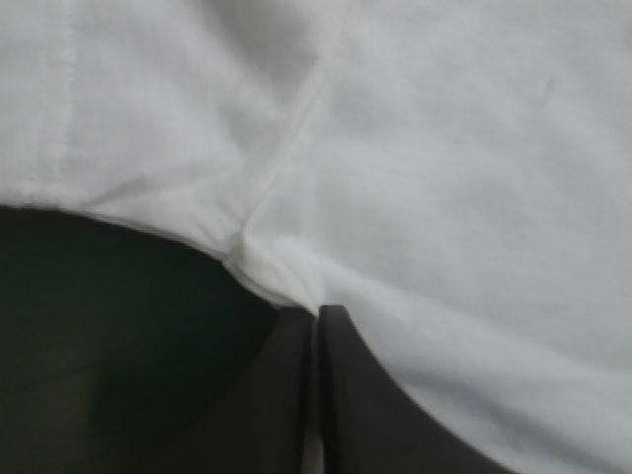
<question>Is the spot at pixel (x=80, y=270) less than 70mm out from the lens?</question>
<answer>No.</answer>
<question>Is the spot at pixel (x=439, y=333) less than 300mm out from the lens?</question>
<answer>Yes.</answer>
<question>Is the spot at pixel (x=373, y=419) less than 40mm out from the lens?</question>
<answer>No.</answer>
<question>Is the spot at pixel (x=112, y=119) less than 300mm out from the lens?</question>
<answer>Yes.</answer>
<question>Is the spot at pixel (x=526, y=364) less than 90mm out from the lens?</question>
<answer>No.</answer>
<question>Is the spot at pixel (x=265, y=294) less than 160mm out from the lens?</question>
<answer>Yes.</answer>
